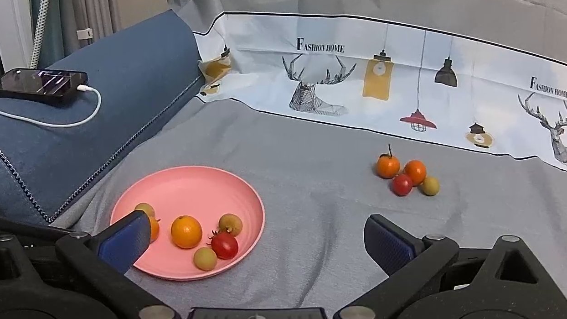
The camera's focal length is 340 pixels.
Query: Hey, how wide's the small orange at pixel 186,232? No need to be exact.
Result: 0.04 m
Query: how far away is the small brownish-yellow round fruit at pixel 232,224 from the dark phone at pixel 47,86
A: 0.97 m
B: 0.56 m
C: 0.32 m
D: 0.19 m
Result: C: 0.32 m
